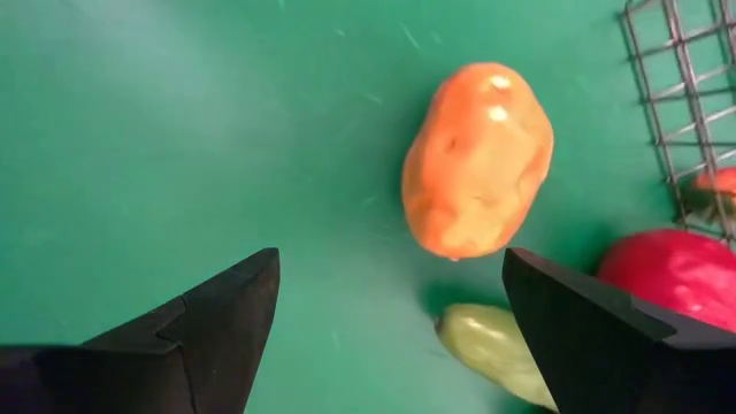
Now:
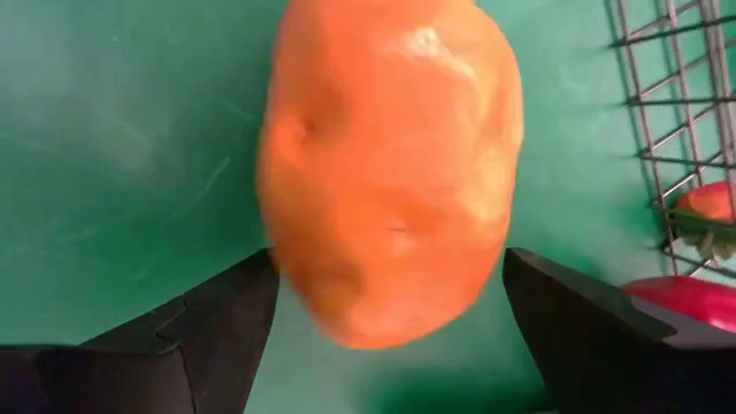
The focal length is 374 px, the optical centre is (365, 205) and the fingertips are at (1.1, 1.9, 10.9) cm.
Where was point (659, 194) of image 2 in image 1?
[671, 175]
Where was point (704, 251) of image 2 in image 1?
[709, 220]
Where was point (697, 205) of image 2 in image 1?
[705, 184]
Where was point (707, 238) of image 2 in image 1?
[710, 209]
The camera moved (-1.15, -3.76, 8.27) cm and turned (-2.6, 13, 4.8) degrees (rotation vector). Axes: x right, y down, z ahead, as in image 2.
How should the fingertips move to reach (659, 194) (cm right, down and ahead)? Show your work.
Same point in image 1: (671, 175)
Lens distortion: small
With the camera's turn undone = (671, 175) rotated by (2.6, -13, -4.8) degrees = (547, 144)
Parallax in x = 547 - 659 = -112 px
Pixels from centre = 547 - 365 = 182 px
Depth = (focal length * move right - pixels from centre * move ahead) / parallax = (374 * (-1.15) - 182 * 8.27) / (-112) = (-430.1 - 1505.14) / (-112) = -1935.24 / (-112) = 17.3 cm
Right of the camera ~ 13.8 cm
Down from the camera ~ -0.5 cm
From the fingertips = (right, down, depth) - fingertips = (13.8, -0.5, 17.3) - (1.1, 1.9, 10.9) = (12.7, -2.4, 6.4) cm
Between the fingers? no
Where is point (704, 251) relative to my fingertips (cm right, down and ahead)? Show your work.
Same point in image 1: (709, 220)
Lens distortion: small
With the camera's turn undone = (709, 220) rotated by (2.6, -13, -4.8) degrees = (577, 181)
Parallax in x = 577 - 704 = -127 px
Pixels from centre = 577 - 365 = 212 px
Depth = (focal length * move right - pixels from centre * move ahead) / parallax = (374 * (-1.15) - 212 * 8.27) / (-127) = (-430.1 - 1753.24) / (-127) = -2183.34 / (-127) = 17.2 cm
Right of the camera ~ 15.8 cm
Down from the camera ~ 2.1 cm
From the fingertips = (right, down, depth) - fingertips = (15.8, 2.1, 17.2) - (1.1, 1.9, 10.9) = (14.7, 0.2, 6.3) cm
Between the fingers? no
